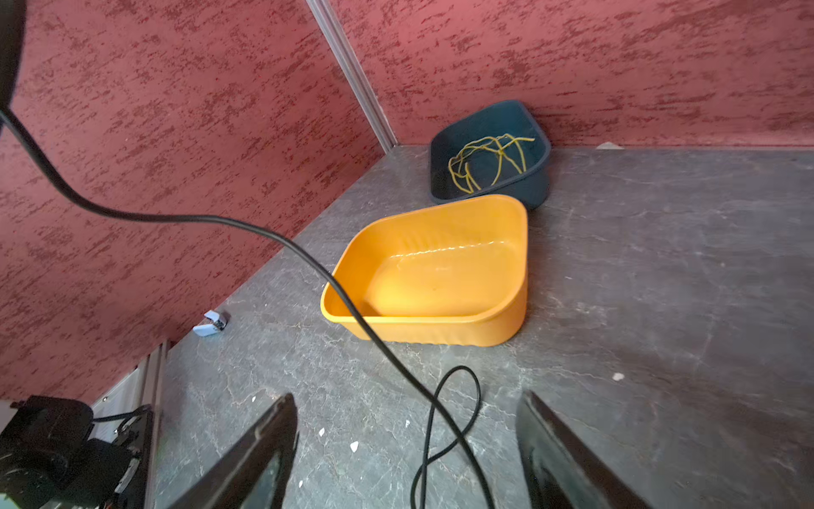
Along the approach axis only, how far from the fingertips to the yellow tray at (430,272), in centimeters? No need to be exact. 27 centimeters
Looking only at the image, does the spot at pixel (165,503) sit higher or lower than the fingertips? lower
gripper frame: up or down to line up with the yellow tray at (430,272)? down
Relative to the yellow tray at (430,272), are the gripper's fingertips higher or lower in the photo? lower
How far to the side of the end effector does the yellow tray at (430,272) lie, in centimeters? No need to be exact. right: 4 centimeters
